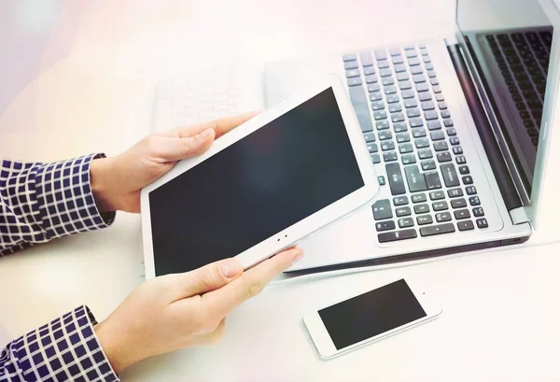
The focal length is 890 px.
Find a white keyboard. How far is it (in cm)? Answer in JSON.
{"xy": [206, 95], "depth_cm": 112.0}
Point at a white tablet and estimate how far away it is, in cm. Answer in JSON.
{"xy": [259, 186], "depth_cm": 90.0}
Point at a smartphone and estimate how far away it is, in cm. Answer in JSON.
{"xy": [369, 318], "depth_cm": 89.7}
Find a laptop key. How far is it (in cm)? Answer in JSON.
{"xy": [361, 107], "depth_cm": 104.4}
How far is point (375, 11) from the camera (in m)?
1.218
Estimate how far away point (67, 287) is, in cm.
96.4
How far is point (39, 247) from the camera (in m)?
1.010
